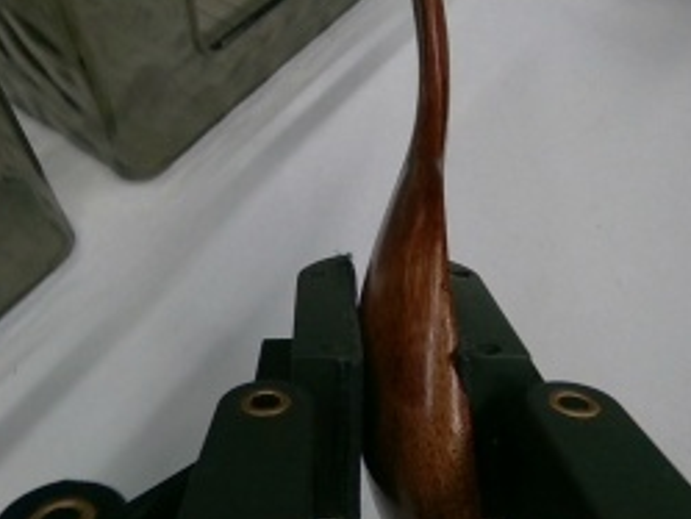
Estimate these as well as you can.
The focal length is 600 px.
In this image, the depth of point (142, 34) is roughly 6 inches.
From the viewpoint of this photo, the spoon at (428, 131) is 4 inches away.
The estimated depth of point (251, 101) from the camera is 9 inches.
